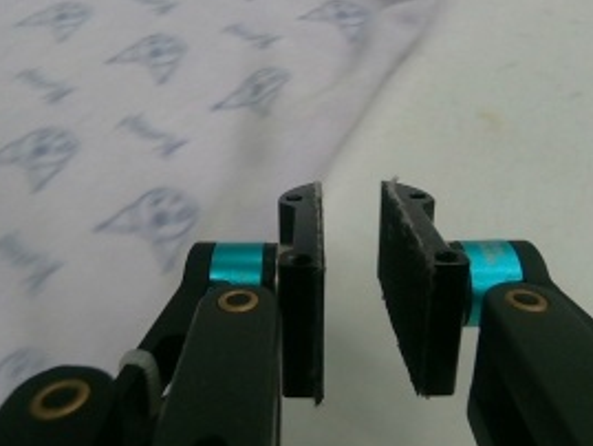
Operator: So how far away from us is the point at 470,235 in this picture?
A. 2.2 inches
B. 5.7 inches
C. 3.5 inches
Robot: B. 5.7 inches
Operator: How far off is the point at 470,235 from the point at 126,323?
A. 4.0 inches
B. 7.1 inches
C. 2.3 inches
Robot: A. 4.0 inches
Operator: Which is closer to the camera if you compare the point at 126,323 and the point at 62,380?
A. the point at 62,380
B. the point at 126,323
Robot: A. the point at 62,380
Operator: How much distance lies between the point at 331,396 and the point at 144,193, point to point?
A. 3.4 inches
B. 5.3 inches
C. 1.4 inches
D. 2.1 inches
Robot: A. 3.4 inches
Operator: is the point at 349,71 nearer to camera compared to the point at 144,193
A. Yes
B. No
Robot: B. No
